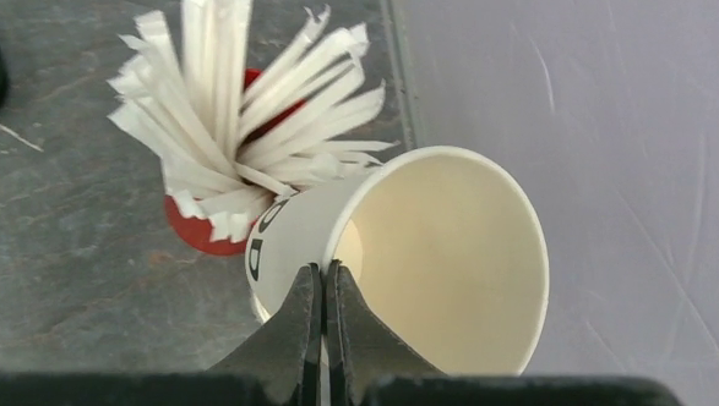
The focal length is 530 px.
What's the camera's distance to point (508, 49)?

Approximately 46.9 centimetres.

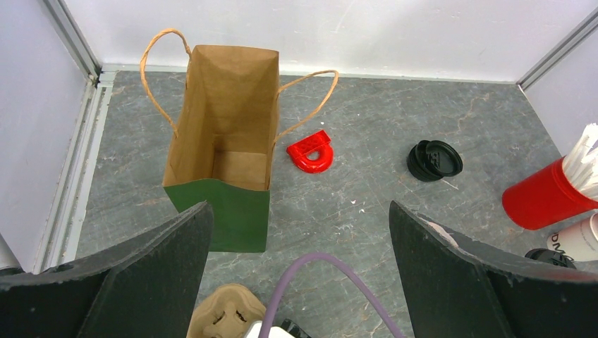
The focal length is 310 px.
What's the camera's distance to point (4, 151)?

Approximately 46.6 centimetres.

